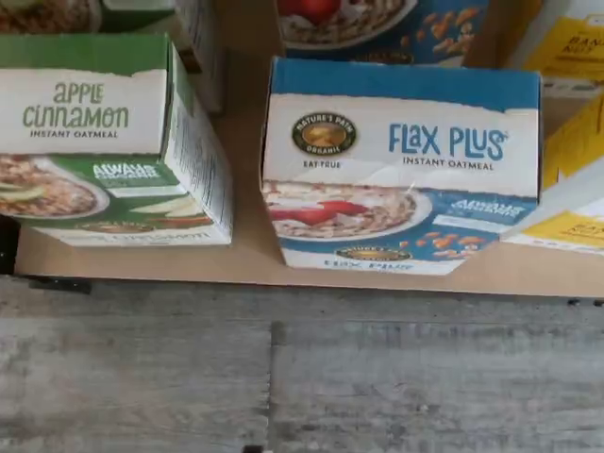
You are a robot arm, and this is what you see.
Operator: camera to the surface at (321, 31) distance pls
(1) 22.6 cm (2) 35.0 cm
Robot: 2
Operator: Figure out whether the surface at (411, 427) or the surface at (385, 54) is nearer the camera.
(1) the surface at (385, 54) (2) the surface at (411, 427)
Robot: 1
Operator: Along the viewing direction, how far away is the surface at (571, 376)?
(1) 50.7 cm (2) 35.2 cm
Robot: 1
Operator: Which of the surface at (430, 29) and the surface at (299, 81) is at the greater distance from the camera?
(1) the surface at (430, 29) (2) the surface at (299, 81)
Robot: 1
